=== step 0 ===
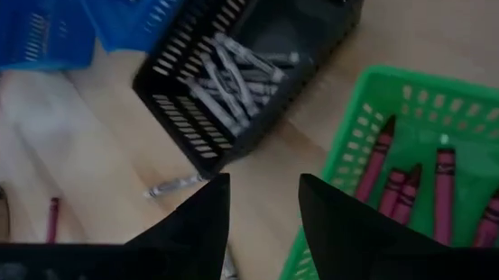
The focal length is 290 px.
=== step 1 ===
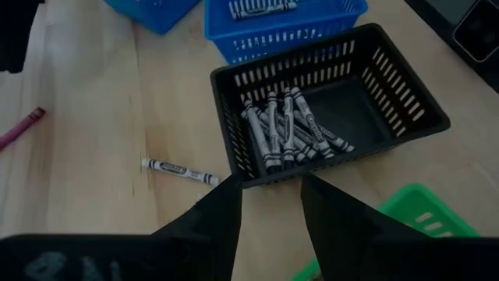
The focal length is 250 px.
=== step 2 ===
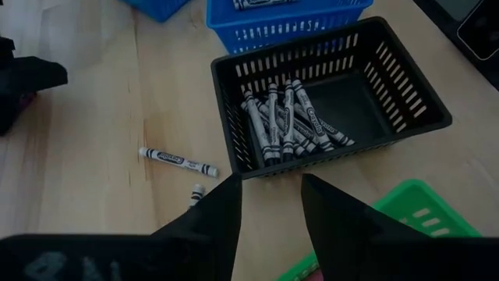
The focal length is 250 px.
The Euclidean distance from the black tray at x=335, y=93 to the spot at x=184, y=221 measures 22.4 cm.
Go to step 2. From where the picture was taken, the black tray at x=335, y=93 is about 25.1 cm away.
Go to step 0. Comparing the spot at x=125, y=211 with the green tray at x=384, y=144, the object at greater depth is the spot at x=125, y=211.
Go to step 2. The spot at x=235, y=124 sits 21.9 cm from the camera.
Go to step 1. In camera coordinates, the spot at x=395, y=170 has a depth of 21.6 cm.
